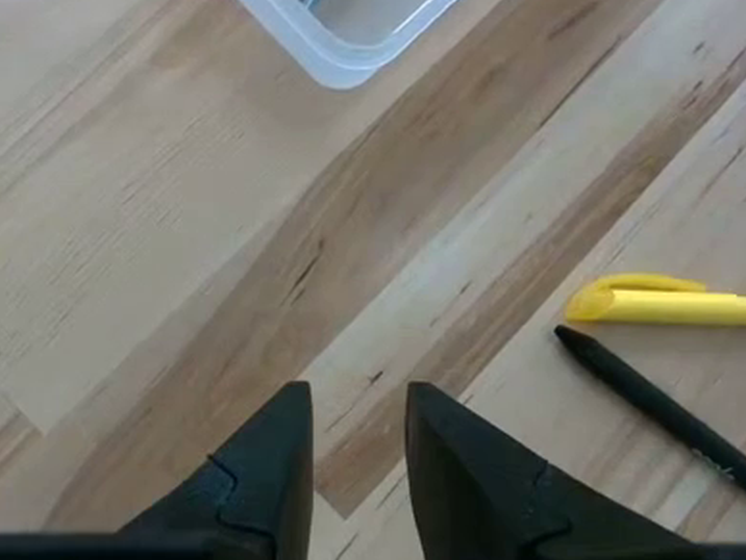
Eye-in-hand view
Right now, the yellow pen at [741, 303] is 18 cm from the gripper tips.
